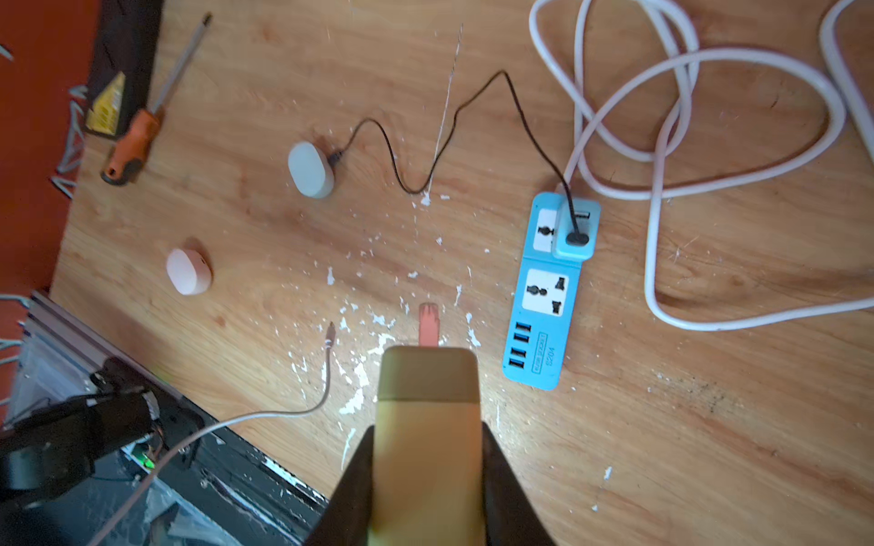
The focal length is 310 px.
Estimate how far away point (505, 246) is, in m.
0.31
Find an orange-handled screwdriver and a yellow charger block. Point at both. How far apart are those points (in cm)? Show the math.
Orange-handled screwdriver: at (129, 156), depth ≈ 42.5 cm
Yellow charger block: at (426, 508), depth ≈ 6.9 cm
Difference across the image ≈ 45.9 cm
Depth difference = 42.5 - 6.9 = 35.6 cm
Total distance = √(difference across the image² + depth difference²) = √(45.9² + 35.6²) = 58.1 cm
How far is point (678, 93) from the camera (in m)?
0.27
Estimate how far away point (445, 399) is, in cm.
7.5
